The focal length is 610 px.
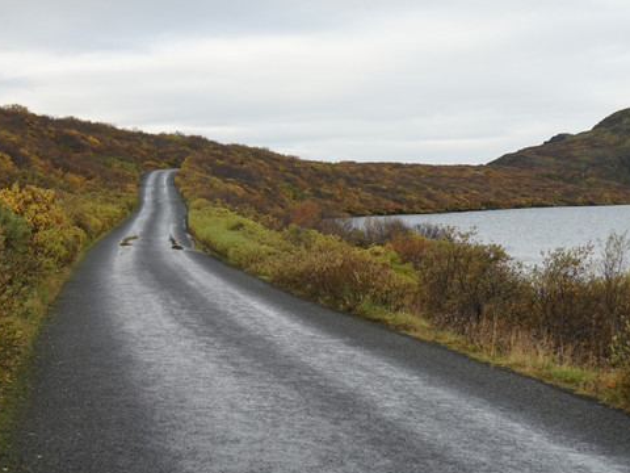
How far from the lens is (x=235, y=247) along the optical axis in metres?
25.6

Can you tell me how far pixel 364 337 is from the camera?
12690 mm

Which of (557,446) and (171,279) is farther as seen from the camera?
(171,279)

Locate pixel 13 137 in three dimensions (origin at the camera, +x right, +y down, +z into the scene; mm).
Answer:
(-27776, -9092, 55419)

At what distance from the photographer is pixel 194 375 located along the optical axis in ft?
31.3

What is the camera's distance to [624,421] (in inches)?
300

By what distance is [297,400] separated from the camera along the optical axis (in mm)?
8338

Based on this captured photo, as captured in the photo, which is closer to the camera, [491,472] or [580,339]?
[491,472]

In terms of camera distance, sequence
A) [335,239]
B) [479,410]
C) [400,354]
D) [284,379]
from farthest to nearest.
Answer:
1. [335,239]
2. [400,354]
3. [284,379]
4. [479,410]

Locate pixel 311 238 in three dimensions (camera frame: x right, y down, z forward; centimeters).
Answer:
(-20, 13, 3308)

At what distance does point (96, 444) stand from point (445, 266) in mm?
11664

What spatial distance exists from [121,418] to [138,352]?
3480 millimetres

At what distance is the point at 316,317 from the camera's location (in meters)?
14.8

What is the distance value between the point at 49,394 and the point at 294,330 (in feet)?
18.8

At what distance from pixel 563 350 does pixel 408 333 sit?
128 inches

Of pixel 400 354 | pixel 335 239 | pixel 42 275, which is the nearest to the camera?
pixel 400 354

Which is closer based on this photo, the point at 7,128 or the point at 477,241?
the point at 477,241

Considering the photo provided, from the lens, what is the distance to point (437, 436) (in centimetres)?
696

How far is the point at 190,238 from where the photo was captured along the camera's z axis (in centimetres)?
3323

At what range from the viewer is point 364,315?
15098 millimetres

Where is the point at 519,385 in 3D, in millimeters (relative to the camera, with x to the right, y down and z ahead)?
(3111, 2281, 9256)

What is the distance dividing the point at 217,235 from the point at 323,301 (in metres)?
14.0

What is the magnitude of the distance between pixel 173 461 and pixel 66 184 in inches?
1789
